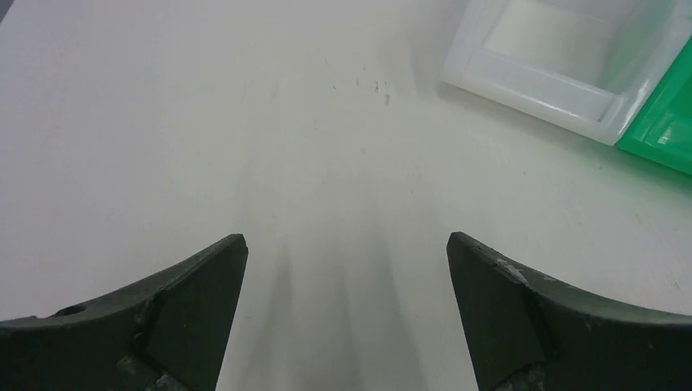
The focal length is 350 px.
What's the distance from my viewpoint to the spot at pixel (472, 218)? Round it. I'd estimate 9 in.
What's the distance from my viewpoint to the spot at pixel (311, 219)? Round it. I'd estimate 9 in.
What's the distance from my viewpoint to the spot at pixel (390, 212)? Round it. I'd estimate 9 in.
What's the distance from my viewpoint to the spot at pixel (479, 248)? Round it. I'd estimate 5 in.
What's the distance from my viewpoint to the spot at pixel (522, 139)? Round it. I'd estimate 10 in.
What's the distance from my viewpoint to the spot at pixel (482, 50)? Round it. I'd estimate 9 in.
